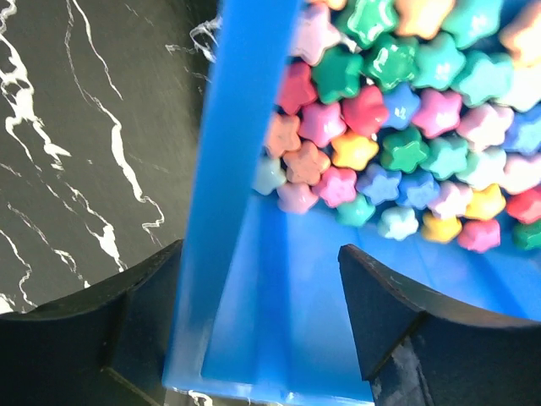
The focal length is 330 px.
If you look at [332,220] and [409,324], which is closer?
[409,324]

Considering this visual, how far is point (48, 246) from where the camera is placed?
226 mm

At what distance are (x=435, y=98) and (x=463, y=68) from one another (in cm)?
1.6

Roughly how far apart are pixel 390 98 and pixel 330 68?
0.032m

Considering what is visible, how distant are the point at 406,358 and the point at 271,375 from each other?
5.6 cm

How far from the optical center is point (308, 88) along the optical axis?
148mm

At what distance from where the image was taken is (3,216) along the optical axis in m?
0.211

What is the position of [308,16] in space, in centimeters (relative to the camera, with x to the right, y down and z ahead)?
(1.5, -7.6, 13.1)

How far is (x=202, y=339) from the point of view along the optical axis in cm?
10.2

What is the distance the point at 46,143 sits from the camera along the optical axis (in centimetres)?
18.2

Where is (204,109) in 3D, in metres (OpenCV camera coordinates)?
(-0.035, -0.050, 0.171)

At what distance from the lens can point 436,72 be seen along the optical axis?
0.142 metres

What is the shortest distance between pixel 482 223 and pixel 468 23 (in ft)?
0.366

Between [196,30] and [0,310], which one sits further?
[0,310]

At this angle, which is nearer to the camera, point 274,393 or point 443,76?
point 274,393

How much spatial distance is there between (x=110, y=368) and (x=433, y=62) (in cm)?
16.0

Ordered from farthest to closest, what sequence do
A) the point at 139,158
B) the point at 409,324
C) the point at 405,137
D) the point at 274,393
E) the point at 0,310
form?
the point at 0,310 → the point at 139,158 → the point at 405,137 → the point at 274,393 → the point at 409,324

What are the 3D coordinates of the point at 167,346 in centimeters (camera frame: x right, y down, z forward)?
(-3.3, 4.4, 10.4)

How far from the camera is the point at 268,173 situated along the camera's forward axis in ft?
0.574

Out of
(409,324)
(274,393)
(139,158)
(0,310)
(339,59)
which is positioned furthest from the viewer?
(0,310)

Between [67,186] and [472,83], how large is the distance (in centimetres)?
22.3

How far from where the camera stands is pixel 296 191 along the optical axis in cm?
18.0

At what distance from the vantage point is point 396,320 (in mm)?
84
